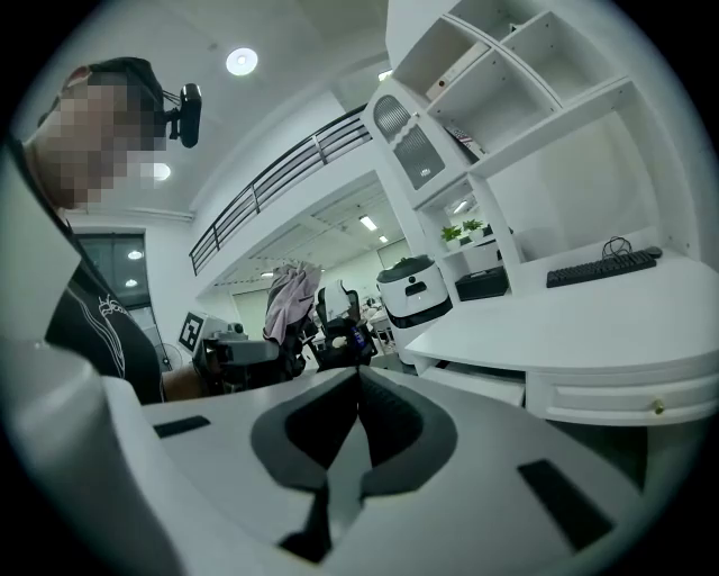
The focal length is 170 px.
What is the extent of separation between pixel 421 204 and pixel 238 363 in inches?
32.29

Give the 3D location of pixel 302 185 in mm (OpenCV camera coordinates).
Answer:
(-845, -1496, 2230)

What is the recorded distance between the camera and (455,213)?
14.724ft

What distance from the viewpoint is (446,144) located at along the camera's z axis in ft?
1.602

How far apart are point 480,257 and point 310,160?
2.780 meters

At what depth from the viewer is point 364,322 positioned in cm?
160.7

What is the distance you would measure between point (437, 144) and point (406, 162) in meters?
0.174

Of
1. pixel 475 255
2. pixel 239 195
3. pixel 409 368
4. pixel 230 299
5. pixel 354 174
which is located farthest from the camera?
pixel 230 299

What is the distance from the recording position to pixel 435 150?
21.01 inches

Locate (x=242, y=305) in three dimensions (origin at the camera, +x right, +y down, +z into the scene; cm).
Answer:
(-348.1, 56.5, 442.7)

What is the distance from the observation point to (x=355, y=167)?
2010mm

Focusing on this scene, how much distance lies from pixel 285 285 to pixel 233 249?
137.53 inches

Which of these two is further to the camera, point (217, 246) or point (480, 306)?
point (217, 246)

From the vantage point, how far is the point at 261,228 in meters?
2.517

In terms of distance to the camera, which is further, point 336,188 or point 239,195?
point 239,195

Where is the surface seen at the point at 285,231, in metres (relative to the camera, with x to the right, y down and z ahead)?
(-1.262, -0.940, 2.692)

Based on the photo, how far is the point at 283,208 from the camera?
7.737 feet

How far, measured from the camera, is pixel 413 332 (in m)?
1.280

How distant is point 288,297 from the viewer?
22.2cm

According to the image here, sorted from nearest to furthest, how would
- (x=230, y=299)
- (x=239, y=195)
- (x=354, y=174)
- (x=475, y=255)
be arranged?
(x=475, y=255) → (x=354, y=174) → (x=239, y=195) → (x=230, y=299)

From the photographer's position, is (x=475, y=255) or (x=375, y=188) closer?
(x=475, y=255)

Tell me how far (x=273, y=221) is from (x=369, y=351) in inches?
93.85

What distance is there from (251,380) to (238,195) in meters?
3.900
